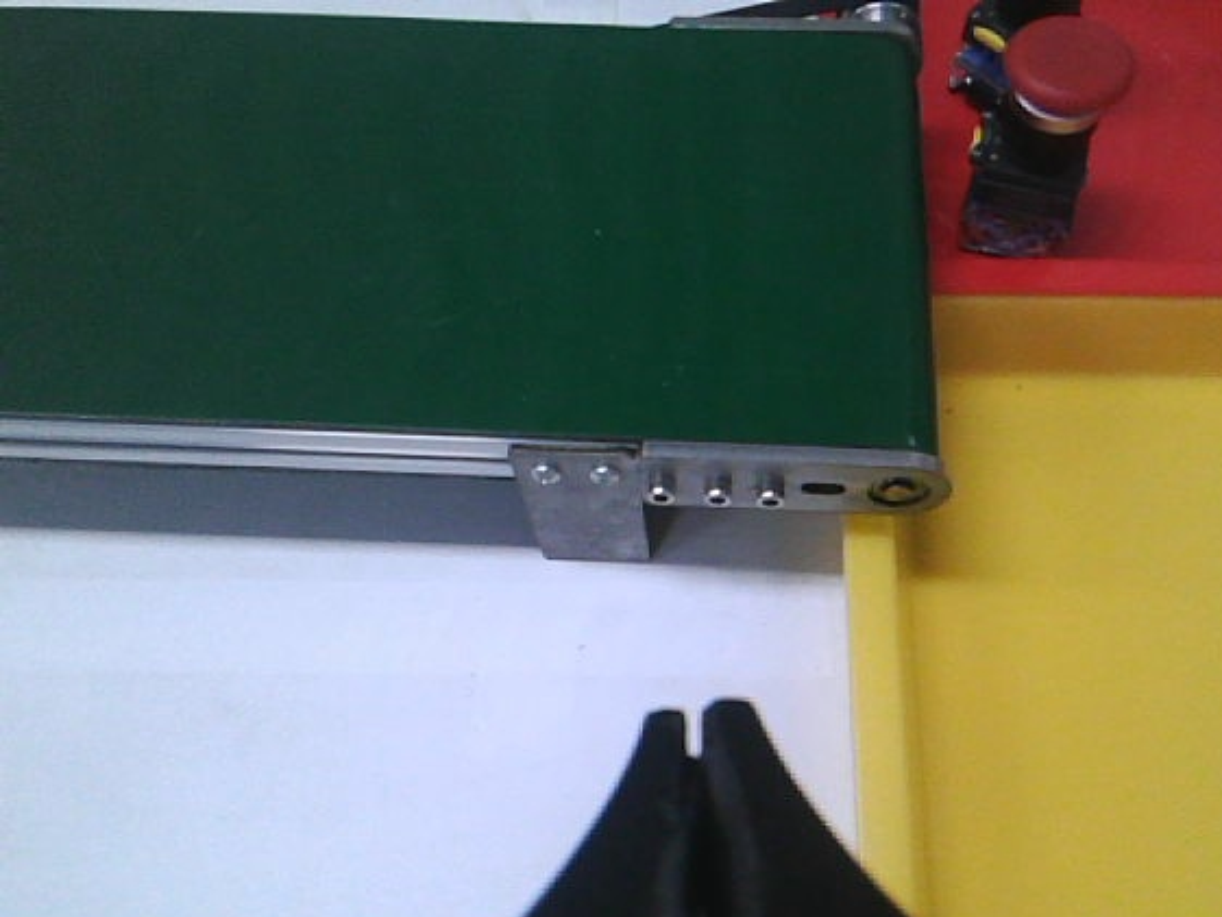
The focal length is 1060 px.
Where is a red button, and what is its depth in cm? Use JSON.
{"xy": [1068, 64], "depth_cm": 32.1}
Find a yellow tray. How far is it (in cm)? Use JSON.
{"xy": [1125, 654], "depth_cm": 32.0}
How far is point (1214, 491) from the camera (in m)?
0.344
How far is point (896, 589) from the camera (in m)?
0.311
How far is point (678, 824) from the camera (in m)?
0.088
